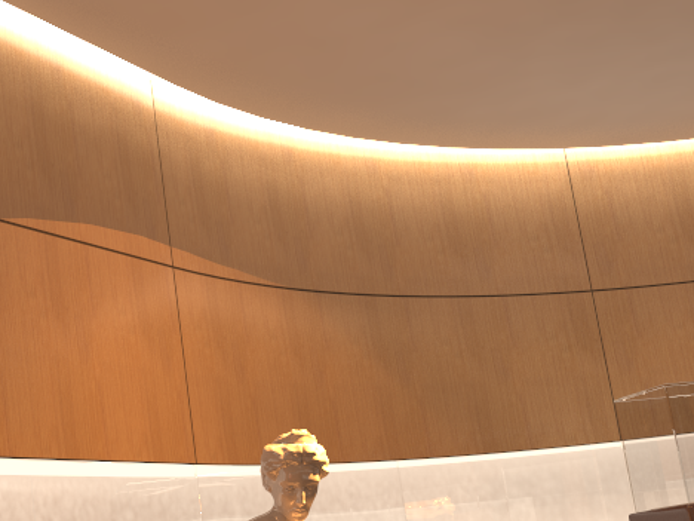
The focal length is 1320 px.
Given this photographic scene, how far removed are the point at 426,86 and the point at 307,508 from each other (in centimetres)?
220

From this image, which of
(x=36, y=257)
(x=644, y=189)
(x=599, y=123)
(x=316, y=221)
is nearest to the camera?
(x=36, y=257)

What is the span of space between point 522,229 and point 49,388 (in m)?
3.13

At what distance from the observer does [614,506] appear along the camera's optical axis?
635cm

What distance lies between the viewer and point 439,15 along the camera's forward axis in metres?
4.84

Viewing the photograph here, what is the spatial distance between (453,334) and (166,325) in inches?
71.6

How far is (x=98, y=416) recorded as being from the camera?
4275mm

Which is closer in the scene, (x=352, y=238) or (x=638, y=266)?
(x=352, y=238)

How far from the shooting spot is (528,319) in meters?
6.44

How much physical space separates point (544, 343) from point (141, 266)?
2.44 m

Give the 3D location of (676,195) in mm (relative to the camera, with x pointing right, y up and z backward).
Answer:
(1675, 332, -6881)

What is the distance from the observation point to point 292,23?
469 centimetres

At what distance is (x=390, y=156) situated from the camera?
628 centimetres

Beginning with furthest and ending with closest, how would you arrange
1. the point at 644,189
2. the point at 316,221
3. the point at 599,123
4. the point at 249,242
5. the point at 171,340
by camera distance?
1. the point at 644,189
2. the point at 599,123
3. the point at 316,221
4. the point at 249,242
5. the point at 171,340

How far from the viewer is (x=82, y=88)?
15.2 ft

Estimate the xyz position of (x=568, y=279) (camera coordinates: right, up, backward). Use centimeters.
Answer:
(109, -10, -660)

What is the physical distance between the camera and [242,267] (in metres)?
5.37

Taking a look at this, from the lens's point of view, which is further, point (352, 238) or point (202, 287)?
point (352, 238)

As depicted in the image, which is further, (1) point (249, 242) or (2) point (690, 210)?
(2) point (690, 210)

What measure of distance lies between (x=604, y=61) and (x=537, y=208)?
48.1 inches

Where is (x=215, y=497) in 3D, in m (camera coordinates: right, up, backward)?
(-0.49, -0.88, -4.83)

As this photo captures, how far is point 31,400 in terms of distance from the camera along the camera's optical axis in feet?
13.1

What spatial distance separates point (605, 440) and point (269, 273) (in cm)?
199
